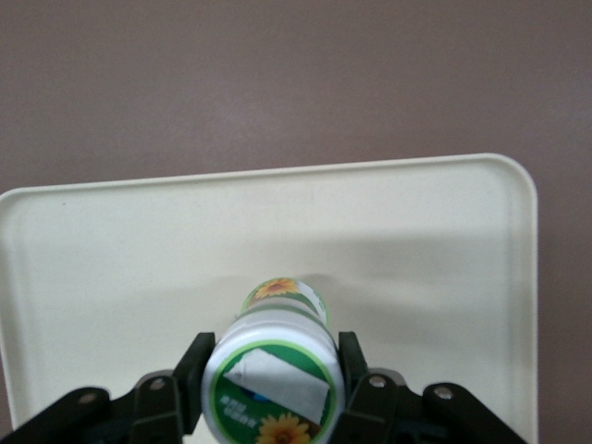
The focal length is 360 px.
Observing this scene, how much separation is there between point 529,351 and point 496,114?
0.558 feet

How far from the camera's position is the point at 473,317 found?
0.843 ft

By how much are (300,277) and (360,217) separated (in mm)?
61

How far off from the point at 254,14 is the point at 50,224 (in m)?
0.213

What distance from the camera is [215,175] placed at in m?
0.248

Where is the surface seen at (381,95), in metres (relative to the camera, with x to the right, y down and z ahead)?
(0.056, -0.088, 0.246)

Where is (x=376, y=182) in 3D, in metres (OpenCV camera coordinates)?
(0.054, -0.028, 0.250)

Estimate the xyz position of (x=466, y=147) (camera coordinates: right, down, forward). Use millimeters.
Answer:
(116, -52, 248)

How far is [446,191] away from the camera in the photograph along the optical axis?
0.249 metres

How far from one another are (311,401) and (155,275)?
17.9 cm

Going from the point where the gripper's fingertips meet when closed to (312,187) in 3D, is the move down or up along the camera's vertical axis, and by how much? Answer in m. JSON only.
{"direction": "up", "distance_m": 0.078}

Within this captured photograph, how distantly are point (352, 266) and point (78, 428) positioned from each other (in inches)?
7.59

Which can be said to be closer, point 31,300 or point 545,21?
point 545,21

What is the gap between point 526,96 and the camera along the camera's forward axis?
243mm

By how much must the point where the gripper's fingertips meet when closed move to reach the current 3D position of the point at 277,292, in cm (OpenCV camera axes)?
(-0.2, -1.8, 2.2)

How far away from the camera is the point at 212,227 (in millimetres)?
258

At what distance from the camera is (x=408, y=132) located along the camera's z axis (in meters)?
0.248

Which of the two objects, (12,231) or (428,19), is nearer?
(428,19)

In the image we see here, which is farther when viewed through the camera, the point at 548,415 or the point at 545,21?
the point at 548,415

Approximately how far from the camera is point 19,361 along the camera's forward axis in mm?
268

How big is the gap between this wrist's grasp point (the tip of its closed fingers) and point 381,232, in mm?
128

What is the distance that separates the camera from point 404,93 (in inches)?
9.68

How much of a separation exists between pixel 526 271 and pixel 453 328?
0.065 meters

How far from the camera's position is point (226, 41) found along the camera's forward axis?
0.247 m

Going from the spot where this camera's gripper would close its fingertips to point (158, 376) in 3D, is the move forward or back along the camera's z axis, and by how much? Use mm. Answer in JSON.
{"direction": "back", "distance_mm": 47}
